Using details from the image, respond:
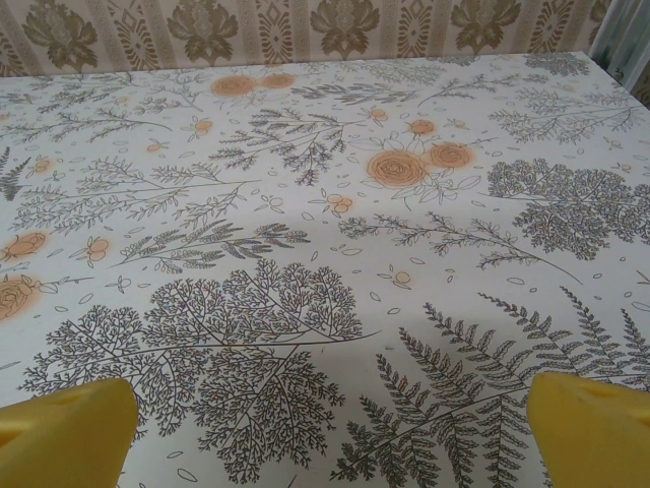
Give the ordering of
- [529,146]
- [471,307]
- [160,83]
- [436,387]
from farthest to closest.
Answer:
[160,83], [529,146], [471,307], [436,387]

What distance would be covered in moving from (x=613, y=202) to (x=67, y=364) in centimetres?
31.6

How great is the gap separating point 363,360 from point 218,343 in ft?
0.224

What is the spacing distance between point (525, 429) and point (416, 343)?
0.055 meters

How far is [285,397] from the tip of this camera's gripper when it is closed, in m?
0.085

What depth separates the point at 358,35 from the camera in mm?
406

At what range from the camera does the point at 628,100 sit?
12.80 inches

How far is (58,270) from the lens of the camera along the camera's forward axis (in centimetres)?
21.9

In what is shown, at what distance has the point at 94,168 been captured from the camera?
0.282 metres

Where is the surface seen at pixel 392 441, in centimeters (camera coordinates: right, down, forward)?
(2.6, 7.9, 15.7)

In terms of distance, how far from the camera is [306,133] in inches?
11.94

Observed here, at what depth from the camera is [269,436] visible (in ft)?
0.523

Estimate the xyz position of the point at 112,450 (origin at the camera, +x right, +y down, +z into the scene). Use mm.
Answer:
(-47, 45, 85)

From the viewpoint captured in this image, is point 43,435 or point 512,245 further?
point 512,245

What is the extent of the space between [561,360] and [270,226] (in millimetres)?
165

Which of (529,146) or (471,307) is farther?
(529,146)

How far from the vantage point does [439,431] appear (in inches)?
6.26

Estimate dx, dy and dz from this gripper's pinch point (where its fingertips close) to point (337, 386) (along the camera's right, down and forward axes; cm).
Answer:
(0.3, 2.7, 7.9)

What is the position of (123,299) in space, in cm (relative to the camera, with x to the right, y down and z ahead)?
(-10.7, 2.9, 20.6)

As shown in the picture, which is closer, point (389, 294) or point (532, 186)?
point (389, 294)

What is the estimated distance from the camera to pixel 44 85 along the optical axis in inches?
14.50

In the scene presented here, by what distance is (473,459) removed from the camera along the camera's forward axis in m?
0.152

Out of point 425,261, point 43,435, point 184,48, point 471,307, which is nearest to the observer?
point 43,435

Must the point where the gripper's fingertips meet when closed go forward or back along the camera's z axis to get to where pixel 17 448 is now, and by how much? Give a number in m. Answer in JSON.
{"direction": "back", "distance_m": 0.031}

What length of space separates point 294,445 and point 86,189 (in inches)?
8.64

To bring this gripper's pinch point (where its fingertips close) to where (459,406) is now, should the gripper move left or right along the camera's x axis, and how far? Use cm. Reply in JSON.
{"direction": "right", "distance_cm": 5.4}

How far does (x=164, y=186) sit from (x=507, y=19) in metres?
0.375
